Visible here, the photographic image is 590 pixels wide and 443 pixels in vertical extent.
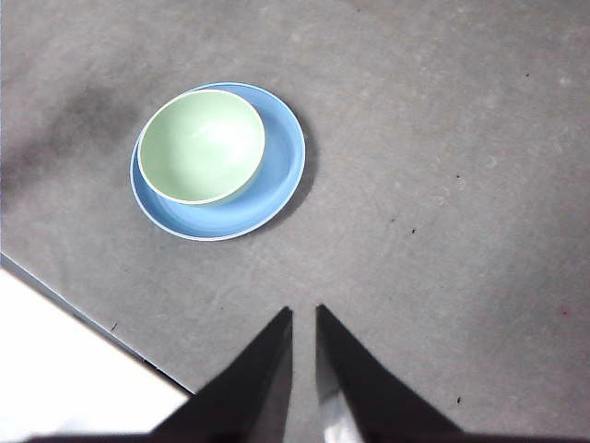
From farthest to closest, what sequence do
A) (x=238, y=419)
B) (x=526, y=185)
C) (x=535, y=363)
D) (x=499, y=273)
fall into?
(x=526, y=185)
(x=499, y=273)
(x=535, y=363)
(x=238, y=419)

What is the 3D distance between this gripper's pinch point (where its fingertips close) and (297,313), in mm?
311

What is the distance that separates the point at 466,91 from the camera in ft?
1.634

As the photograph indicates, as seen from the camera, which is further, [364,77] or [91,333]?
[364,77]

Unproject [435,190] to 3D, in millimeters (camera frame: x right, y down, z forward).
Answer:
(147, -33, 459)

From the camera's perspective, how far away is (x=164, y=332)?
0.433 m

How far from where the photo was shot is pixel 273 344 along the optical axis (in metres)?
0.096

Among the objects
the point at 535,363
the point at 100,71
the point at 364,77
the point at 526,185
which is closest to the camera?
the point at 535,363

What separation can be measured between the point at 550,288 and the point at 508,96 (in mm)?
227

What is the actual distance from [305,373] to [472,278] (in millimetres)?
192

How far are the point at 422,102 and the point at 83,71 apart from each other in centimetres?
45.2

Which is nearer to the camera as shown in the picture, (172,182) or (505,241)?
(505,241)

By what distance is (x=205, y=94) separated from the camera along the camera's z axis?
1.507 ft

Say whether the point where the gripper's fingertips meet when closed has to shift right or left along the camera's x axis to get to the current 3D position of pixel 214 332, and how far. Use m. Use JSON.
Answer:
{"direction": "left", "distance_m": 0.092}

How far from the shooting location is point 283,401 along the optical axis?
0.101 metres

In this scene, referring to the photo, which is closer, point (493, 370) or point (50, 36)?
point (493, 370)

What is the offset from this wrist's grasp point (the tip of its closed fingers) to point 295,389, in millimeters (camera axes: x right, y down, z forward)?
(-8, 134, 279)

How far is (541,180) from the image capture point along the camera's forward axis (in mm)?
450

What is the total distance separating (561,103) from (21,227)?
64.6 centimetres

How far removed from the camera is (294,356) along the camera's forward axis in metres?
0.412

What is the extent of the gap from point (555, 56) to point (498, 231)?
0.241 metres

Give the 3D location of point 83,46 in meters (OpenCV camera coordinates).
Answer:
(-0.307, -0.244, 0.586)

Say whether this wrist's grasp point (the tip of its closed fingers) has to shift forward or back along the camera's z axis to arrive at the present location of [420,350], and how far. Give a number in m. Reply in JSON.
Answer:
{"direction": "forward", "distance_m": 0.280}

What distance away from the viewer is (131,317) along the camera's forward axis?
0.442 meters

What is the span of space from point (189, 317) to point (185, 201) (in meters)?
0.122

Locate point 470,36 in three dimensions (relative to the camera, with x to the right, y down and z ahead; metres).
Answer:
(0.211, -0.231, 0.525)

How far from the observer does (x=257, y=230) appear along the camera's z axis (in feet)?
1.520
